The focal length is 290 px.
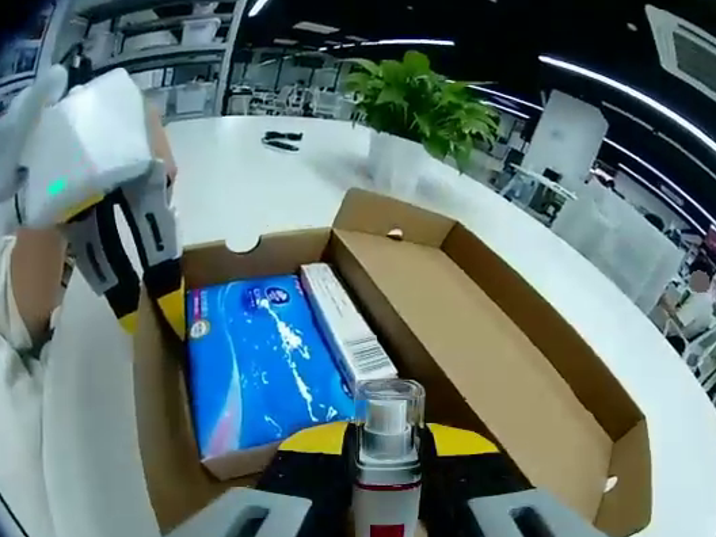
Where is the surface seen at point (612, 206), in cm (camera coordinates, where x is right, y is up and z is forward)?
(84.3, 23.9, 66.3)

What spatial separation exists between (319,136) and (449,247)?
933 millimetres

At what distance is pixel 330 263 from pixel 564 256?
0.706m

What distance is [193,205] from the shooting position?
16.63 inches

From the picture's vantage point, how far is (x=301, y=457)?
0.072m

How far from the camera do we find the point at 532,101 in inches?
143.86

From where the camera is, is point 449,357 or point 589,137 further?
point 589,137

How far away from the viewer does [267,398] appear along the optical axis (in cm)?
14.1

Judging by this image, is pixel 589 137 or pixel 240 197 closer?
pixel 240 197

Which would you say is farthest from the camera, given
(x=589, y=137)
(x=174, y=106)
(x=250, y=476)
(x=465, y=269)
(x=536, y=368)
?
(x=589, y=137)

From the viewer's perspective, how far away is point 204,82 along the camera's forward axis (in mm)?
1590

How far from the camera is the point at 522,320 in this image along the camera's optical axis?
244 mm

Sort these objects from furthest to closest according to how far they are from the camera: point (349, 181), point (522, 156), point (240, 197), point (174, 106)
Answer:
point (522, 156) → point (174, 106) → point (349, 181) → point (240, 197)

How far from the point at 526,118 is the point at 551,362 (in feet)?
17.537

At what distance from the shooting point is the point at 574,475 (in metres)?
0.101

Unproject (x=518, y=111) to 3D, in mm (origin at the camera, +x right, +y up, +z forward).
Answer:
(2739, 2868, 3923)

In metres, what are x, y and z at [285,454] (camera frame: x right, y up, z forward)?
(-0.024, -0.057, 0.073)

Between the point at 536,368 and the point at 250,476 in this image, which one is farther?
the point at 536,368

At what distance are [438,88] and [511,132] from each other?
4.915 metres

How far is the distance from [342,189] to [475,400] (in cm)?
53.0

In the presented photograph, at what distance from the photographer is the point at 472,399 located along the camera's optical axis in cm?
13.1

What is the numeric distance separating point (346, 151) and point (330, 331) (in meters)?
0.857

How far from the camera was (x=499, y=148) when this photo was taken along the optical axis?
4417mm
